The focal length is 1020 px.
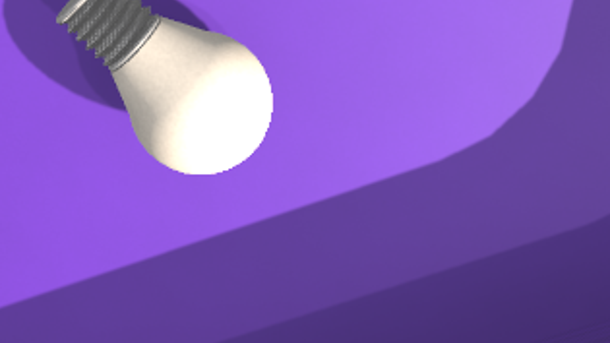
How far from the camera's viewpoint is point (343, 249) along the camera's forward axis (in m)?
0.224

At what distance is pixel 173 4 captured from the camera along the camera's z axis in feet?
0.649

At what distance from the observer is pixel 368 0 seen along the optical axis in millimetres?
200

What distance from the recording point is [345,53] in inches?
8.06

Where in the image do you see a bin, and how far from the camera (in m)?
(411, 204), 0.221 m

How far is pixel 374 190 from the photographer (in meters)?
0.219

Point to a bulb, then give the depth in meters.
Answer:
(175,78), 0.180 meters

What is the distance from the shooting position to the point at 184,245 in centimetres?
22.1
